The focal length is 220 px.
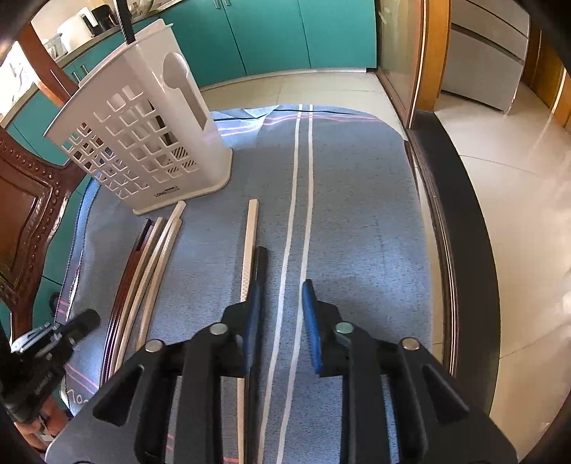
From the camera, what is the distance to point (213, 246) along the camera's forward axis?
0.171 metres

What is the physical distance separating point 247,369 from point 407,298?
101 millimetres

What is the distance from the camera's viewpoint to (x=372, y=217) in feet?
0.481

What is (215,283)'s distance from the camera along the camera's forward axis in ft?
0.511

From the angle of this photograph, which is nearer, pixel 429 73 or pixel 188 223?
pixel 188 223

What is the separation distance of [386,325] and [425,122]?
3.484 ft

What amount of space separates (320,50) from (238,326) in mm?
1457

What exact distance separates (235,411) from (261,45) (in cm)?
151.7

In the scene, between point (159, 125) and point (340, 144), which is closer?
point (159, 125)

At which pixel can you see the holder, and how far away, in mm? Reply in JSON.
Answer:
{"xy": [142, 135], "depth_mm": 134}

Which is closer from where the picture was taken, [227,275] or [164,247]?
[227,275]

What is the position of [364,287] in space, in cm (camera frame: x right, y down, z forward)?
(5.1, 3.5, 12.8)

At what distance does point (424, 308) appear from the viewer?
10.7 centimetres

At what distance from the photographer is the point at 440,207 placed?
0.586 metres

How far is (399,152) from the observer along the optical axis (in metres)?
0.167

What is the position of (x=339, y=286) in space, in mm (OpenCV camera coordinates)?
(36, 34, 133)

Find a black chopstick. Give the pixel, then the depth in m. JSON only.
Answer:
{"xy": [260, 264], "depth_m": 0.153}

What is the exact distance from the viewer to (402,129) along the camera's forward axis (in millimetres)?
792

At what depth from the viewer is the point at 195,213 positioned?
0.193m
